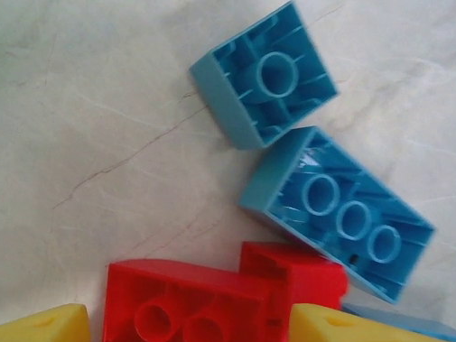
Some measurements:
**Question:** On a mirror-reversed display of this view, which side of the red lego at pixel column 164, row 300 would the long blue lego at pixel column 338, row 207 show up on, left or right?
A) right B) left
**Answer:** B

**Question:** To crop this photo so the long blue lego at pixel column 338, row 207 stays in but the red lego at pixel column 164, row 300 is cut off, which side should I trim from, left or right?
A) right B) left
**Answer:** B

